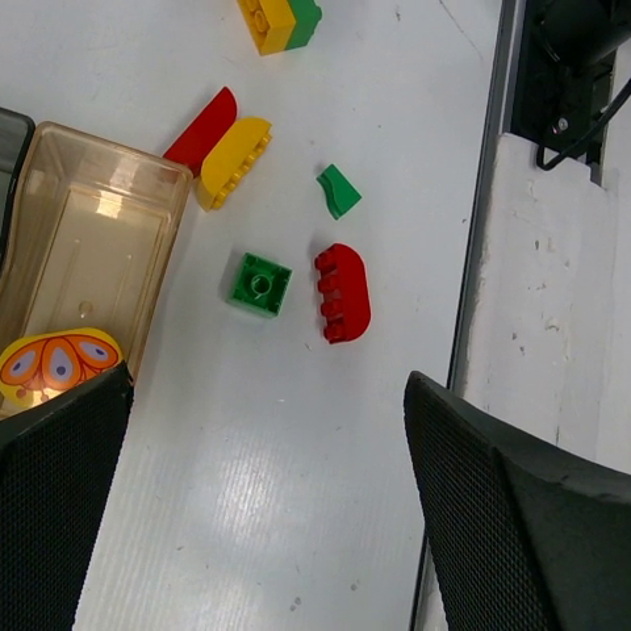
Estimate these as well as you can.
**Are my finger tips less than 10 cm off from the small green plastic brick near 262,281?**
no

